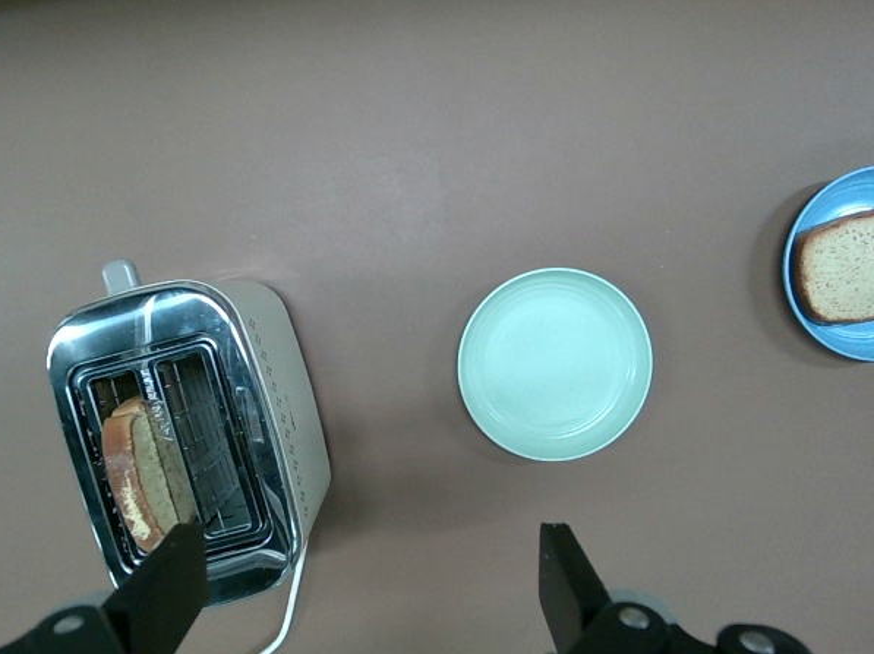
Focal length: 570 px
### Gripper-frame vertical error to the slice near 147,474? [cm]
6.3 cm down

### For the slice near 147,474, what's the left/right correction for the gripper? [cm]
17.1 cm left

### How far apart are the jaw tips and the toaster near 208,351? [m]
~0.288 m

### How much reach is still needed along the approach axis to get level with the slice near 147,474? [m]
~0.219 m

